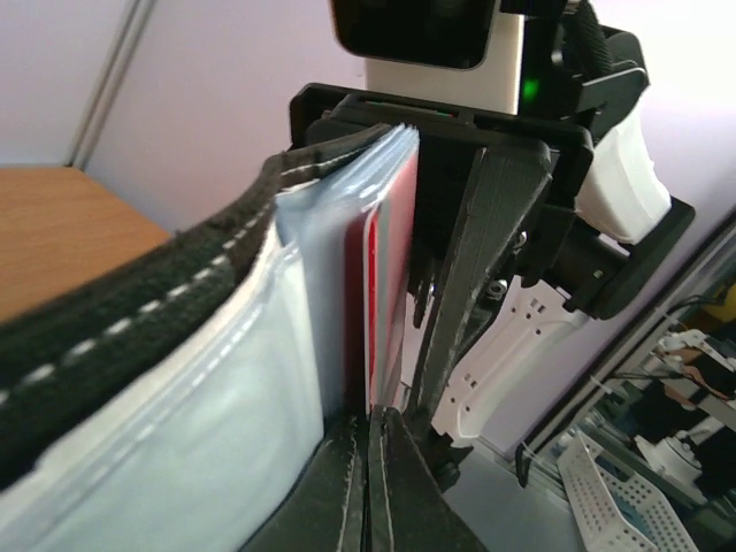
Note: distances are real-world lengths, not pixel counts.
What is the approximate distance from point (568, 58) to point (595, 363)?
2.238ft

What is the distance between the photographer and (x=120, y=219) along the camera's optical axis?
777mm

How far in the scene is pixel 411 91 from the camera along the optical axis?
152 millimetres

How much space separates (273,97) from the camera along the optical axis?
769mm

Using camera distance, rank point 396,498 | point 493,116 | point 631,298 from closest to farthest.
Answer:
point 396,498, point 493,116, point 631,298

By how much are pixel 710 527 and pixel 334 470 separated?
1.590 m

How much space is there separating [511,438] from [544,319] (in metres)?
0.481

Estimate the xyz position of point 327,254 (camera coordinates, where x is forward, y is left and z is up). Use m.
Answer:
(0.073, 0.006, 0.003)

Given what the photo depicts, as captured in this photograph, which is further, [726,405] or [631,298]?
[726,405]

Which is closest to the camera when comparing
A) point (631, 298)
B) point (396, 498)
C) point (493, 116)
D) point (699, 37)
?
point (396, 498)

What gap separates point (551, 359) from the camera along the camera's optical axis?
792mm

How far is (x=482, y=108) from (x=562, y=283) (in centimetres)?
34.3

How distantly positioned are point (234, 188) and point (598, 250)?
2.025 feet

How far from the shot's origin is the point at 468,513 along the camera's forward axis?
641 mm

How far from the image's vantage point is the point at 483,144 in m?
0.130

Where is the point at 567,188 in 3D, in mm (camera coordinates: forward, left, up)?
(147, -67, 28)

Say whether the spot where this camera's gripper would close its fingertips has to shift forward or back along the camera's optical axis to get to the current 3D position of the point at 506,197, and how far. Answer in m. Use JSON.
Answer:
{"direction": "forward", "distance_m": 0.025}

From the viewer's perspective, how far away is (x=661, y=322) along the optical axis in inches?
28.29

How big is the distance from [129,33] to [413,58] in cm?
84.8

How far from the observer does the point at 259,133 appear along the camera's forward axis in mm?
787

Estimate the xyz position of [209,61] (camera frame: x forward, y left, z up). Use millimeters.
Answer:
(775, 268, 366)

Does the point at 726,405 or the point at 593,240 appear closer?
the point at 593,240

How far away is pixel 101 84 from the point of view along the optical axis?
80.1 centimetres

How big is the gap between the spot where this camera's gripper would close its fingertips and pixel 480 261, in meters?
0.049

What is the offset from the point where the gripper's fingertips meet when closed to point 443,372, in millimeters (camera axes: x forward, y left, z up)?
(8, -17, 11)

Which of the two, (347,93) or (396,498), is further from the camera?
(347,93)

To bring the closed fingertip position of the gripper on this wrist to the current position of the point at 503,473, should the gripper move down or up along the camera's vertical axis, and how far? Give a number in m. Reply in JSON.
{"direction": "down", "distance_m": 0.320}
